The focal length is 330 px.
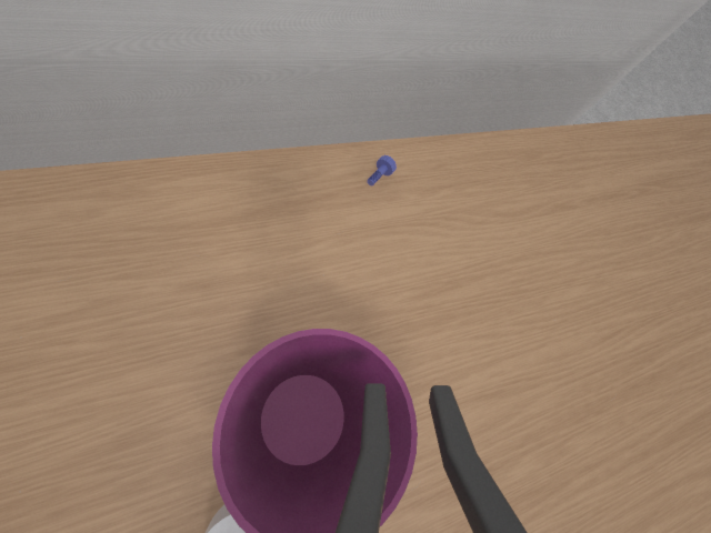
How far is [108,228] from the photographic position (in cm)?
25.6

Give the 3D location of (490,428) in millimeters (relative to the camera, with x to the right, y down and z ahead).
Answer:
(109, 130, 269)

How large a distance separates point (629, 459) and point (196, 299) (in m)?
0.384

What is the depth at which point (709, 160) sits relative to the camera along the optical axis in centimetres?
48.0

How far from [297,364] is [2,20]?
0.541 m

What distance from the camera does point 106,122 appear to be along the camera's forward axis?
54.8 centimetres

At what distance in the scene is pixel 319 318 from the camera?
26.9 cm

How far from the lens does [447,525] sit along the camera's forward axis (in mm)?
236

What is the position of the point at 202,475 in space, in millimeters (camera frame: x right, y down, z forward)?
(-98, 135, 215)

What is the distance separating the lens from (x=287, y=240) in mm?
286

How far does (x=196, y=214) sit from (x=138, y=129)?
0.434 metres

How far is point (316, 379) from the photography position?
9.75 inches

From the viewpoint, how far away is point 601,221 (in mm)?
384

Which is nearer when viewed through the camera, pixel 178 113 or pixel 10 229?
pixel 10 229

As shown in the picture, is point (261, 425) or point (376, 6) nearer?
point (261, 425)

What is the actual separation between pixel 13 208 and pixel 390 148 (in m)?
0.318
